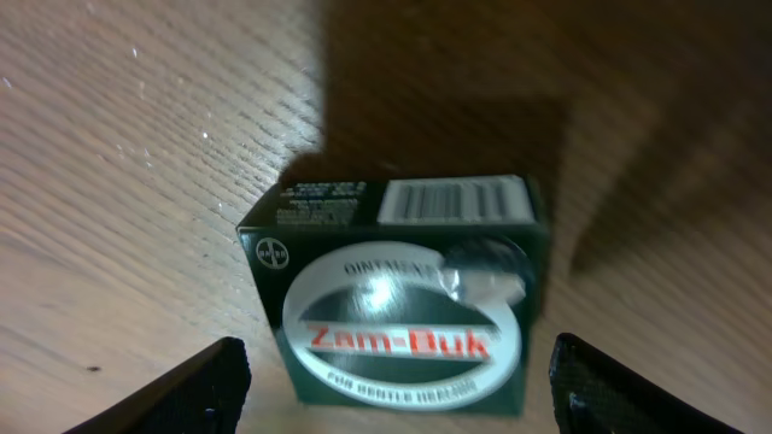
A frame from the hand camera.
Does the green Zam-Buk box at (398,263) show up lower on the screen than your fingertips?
No.

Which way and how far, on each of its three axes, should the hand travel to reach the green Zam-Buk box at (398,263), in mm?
3 mm to the right, 28 mm up and 2 mm back in the hand's frame.

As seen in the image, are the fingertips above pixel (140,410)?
Yes.

